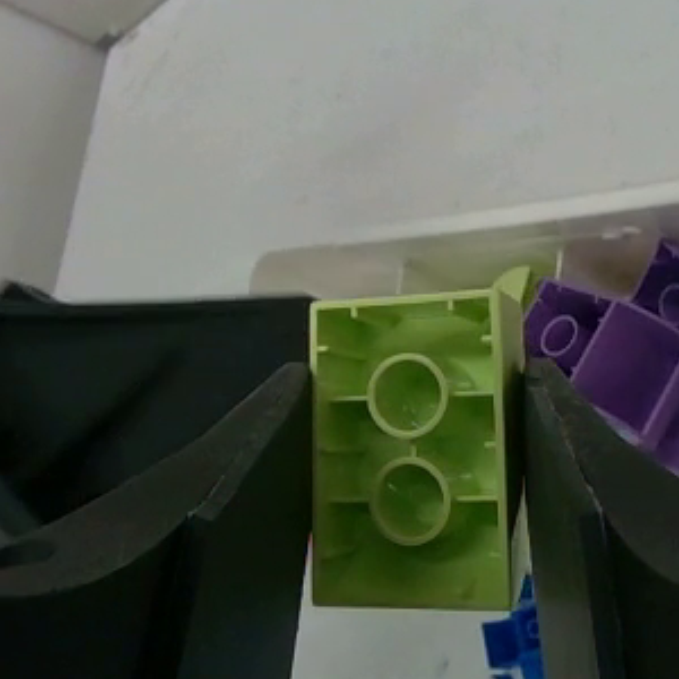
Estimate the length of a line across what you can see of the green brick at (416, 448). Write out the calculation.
Actual size: about 4.4 cm
Edges: (416, 297), (416, 605)
Size in pixels = 605 - 297 = 308 px
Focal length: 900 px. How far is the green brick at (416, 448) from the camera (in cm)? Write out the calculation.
Distance = focal length * actual size / size in pixels = 900 * 4.4 / 308 = 12.9 cm
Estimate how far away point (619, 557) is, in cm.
7.0
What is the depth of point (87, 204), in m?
0.815
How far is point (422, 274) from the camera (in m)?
0.377
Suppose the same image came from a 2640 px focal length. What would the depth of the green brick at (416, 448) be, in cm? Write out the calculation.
Distance = focal length * actual size / size in pixels = 2640 * 4.4 / 308 = 37.7 cm
